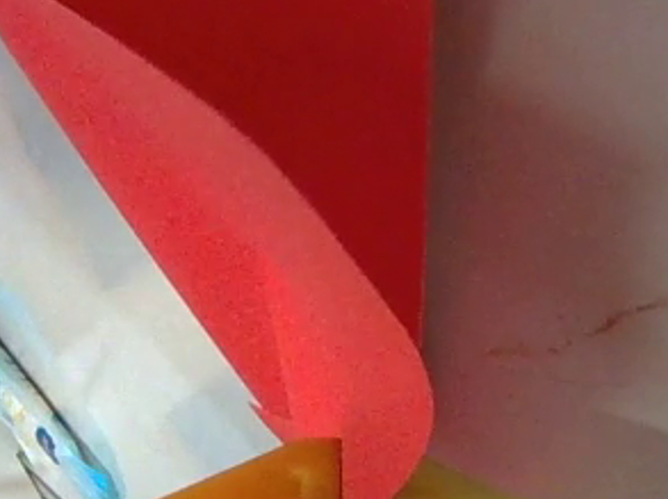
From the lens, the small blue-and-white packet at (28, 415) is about 46 cm away.
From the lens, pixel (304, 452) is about 9 cm away.
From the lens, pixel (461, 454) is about 14 cm away.
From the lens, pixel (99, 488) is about 44 cm away.
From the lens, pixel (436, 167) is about 11 cm away.
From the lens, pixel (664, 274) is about 9 cm away.
